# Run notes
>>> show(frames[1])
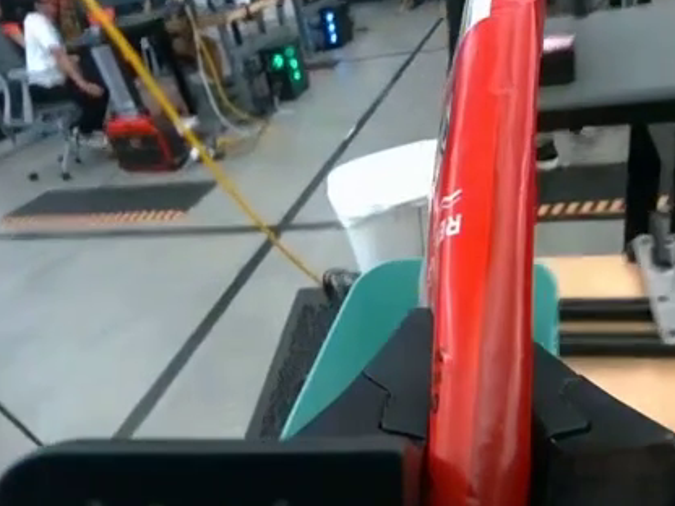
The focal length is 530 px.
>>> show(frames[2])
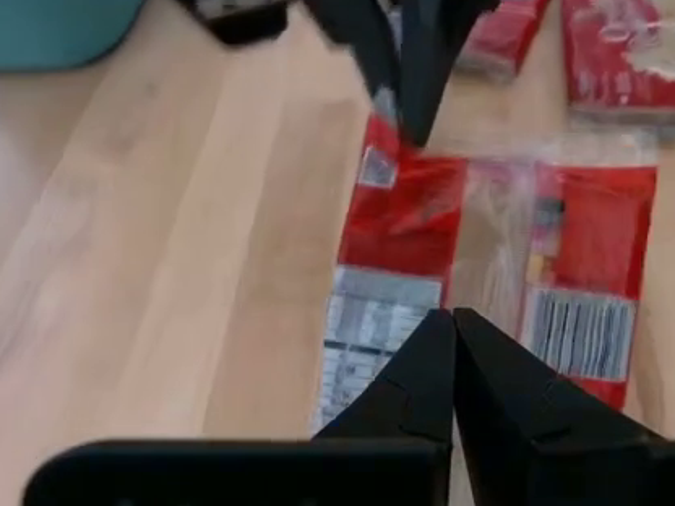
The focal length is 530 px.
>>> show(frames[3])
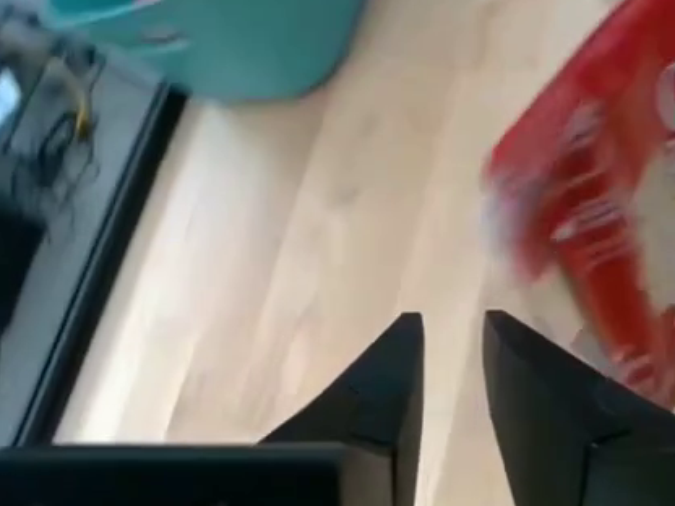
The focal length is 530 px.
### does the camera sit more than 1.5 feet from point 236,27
Nope.

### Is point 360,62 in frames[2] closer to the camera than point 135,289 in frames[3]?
Yep.

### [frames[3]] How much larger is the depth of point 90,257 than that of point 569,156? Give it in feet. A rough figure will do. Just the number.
1

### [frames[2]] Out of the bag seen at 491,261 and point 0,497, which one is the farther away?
point 0,497

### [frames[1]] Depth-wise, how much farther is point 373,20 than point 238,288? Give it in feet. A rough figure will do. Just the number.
11

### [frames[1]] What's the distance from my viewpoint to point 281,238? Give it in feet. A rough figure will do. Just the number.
9

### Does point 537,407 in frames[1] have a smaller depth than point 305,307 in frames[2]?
Yep.

